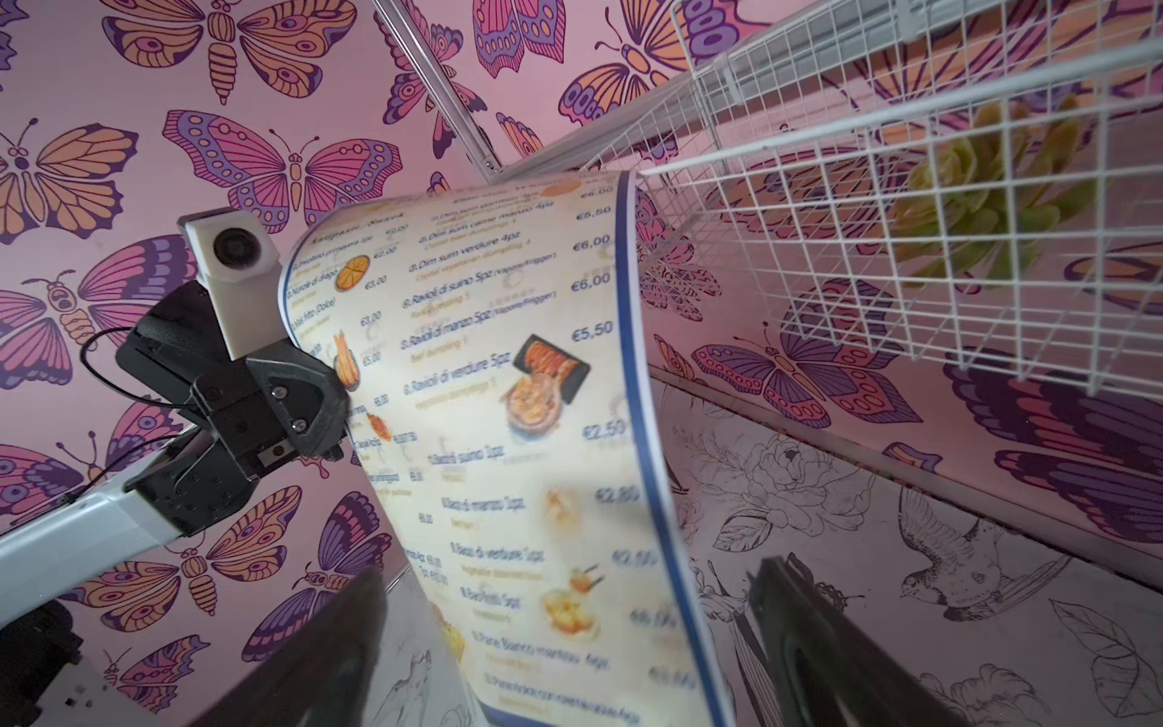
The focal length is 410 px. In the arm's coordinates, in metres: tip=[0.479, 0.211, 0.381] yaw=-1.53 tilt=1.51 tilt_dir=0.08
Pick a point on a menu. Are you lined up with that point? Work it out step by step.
Menu: at (462, 301)
Spot straight below the gripper: below the picture
Error right in the picture ≈ -0.010 m
Error up in the picture ≈ 0.061 m
Picture right, in the arm's axes = (cos(yaw), sin(yaw)) = (cos(-1.53), sin(-1.53)) = (0.041, -0.999)
Picture up, in the arm's axes = (-sin(yaw), cos(yaw)) = (0.999, 0.041)
Move = error right × picture right + error up × picture up = -0.010 × (0.041, -0.999) + 0.061 × (0.999, 0.041) = (0.061, 0.012) m
Goal = tip + move = (0.479, 0.211) + (0.061, 0.012) = (0.540, 0.223) m
Distance to move = √(0.061² + 0.012²) = 0.062 m
Lined up (within 0.02 m)? 0.062 ≥ 0.02, so no
